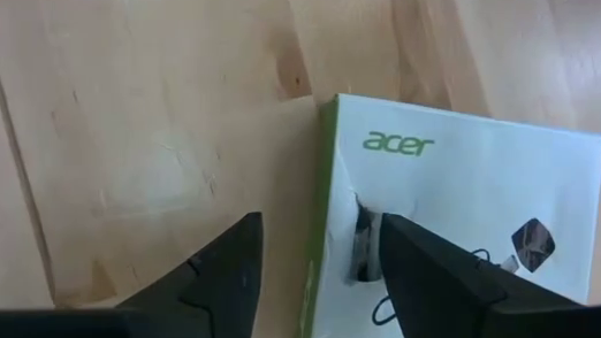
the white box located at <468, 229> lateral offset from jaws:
Right 1.6in.
